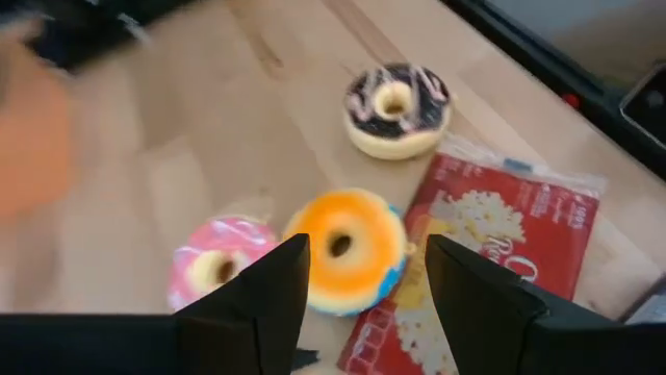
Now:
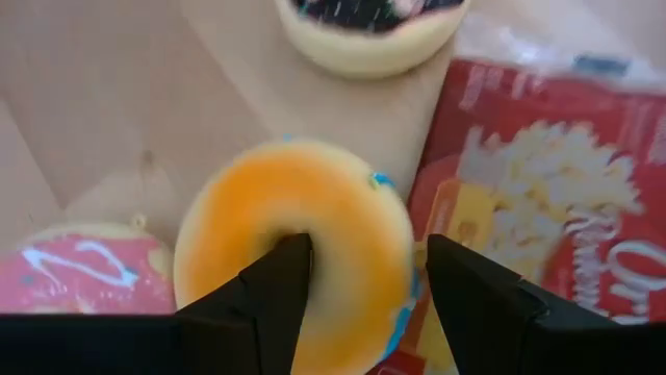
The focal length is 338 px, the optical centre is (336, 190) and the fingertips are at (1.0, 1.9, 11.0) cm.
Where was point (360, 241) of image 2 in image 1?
[377, 235]
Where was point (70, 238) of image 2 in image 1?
[230, 219]
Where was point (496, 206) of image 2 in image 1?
[448, 231]
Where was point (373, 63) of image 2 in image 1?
[390, 152]
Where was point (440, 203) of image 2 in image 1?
[418, 226]
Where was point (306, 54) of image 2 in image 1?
[357, 146]
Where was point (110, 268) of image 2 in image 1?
[252, 233]
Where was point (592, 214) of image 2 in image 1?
[499, 240]
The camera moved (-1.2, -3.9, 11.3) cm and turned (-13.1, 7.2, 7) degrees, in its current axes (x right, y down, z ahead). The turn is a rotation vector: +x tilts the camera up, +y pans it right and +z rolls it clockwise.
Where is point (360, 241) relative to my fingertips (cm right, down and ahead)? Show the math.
In image 1: (377, 235)
Lens distortion: small
Corrected for the turn = (377, 235) rotated by (13.1, -7.2, -7) degrees = (335, 155)
Disparity in y = 155 - 241 = -86 px
Pixels from centre = 155 - 190 = -35 px
Depth = (focal length * move down - pixels from centre * move ahead) / disparity = (338 * (-3.9) - (-35) * 11.3) / (-86) = (-1318.2 - (-395.5)) / (-86) = -922.7 / (-86) = 10.7 cm
Right of the camera = (x - centre x) * depth / focal length = (360 - 336) * 10.7 / 338 = 0.8 cm
Down from the camera = (y - centre y) * depth / focal length = (241 - 190) * 10.7 / 338 = 1.6 cm
Offset = (right, down, depth) - fingertips = (0.8, 1.6, 10.7) - (1.0, 1.9, 11.0) = (-0.2, -0.3, -0.3) cm
Between the fingers? yes
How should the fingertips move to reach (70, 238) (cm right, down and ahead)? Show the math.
In image 1: (230, 219)
Lens distortion: small
Corrected for the turn = (230, 219) rotated by (13.1, -7.2, -7) degrees = (181, 157)
Disparity in x = 181 - 70 = 111 px
Pixels from centre = 181 - 336 = -155 px
Depth = (focal length * move right - pixels from centre * move ahead) / disparity = (338 * (-1.2) - (-155) * 11.3) / 111 = (-405.6 - (-1751.5)) / 111 = 1345.9 / 111 = 12.1 cm
Right of the camera: about -9.7 cm
Down from the camera: about 1.7 cm
Offset = (right, down, depth) - fingertips = (-9.7, 1.7, 12.1) - (1.0, 1.9, 11.0) = (-10.7, -0.2, 1.1) cm
Between the fingers? no
